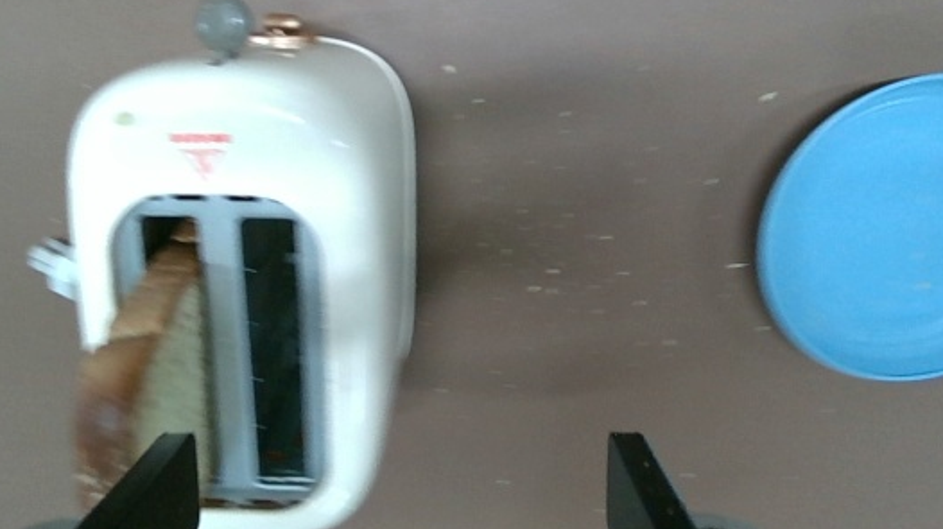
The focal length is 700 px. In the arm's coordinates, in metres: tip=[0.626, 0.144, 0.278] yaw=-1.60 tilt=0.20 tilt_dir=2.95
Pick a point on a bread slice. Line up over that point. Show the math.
Bread slice: at (142, 388)
Going straight down, the gripper lands at: (445, 157)
Offset right in the image ≈ -0.100 m
Offset up in the image ≈ -0.029 m
Image right, in the arm's axes = (cos(yaw), sin(yaw)) = (cos(-1.60), sin(-1.60)) = (-0.029, -1.000)
Image up, in the arm's axes = (-sin(yaw), cos(yaw)) = (1.000, -0.029)
Move = offset right · image right + offset up · image up = -0.100 · (-0.029, -1.000) + (-0.029) · (1.000, -0.029) = (-0.026, 0.101) m
New position = tip + move = (0.626, 0.144) + (-0.026, 0.101) = (0.600, 0.245) m
Distance to move = √((-0.026)² + 0.101²) = 0.104 m
Lined up already (within 0.02 m)? 0.104 ≥ 0.02, so no
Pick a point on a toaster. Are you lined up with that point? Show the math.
Toaster: at (269, 140)
Going straight down, the gripper lands at: (445, 157)
Offset right in the image ≈ -0.061 m
Offset up in the image ≈ 0.047 m
Image right, in the arm's axes = (cos(yaw), sin(yaw)) = (cos(-1.60), sin(-1.60)) = (-0.029, -1.000)
Image up, in the arm's axes = (-sin(yaw), cos(yaw)) = (1.000, -0.029)
Move = offset right · image right + offset up · image up = -0.061 · (-0.029, -1.000) + 0.047 · (1.000, -0.029) = (0.049, 0.060) m
New position = tip + move = (0.626, 0.144) + (0.049, 0.060) = (0.675, 0.204) m
Distance to move = √(0.049² + 0.060²) = 0.077 m
Lined up (within 0.02 m)? 0.077 ≥ 0.02, so no
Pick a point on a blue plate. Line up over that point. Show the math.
Blue plate: at (886, 239)
Going straight down, the gripper lands at: (445, 157)
Offset right in the image ≈ 0.281 m
Offset up in the image ≈ -0.058 m
Image right, in the arm's axes = (cos(yaw), sin(yaw)) = (cos(-1.60), sin(-1.60)) = (-0.029, -1.000)
Image up, in the arm's axes = (-sin(yaw), cos(yaw)) = (1.000, -0.029)
Move = offset right · image right + offset up · image up = 0.281 · (-0.029, -1.000) + (-0.058) · (1.000, -0.029) = (-0.066, -0.279) m
New position = tip + move = (0.626, 0.144) + (-0.066, -0.279) = (0.560, -0.135) m
Distance to move = √((-0.066)² + (-0.279)²) = 0.287 m
Lined up already (within 0.02 m)? 0.287 ≥ 0.02, so no
